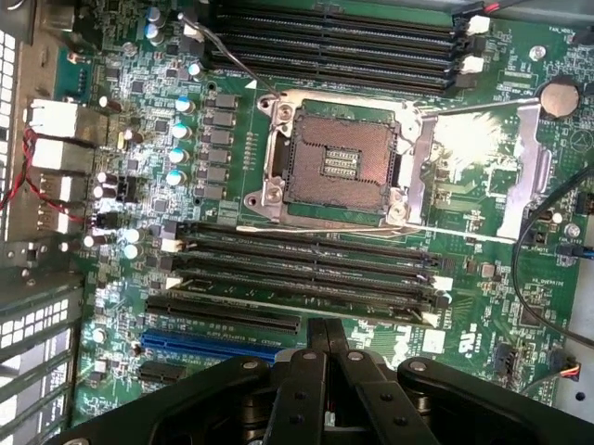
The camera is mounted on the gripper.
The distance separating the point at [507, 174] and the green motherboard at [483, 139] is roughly 2.4 centimetres.
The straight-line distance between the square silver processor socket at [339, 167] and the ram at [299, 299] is 7.9 centimetres.
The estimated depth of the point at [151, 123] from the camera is 21.2 centimetres.
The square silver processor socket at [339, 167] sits 20.7 centimetres from the camera.
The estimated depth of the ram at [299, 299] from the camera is 21.0 centimetres.
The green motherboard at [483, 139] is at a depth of 20.3 centimetres.
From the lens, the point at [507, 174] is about 20.4 centimetres away.
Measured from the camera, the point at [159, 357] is 22.0 centimetres away.
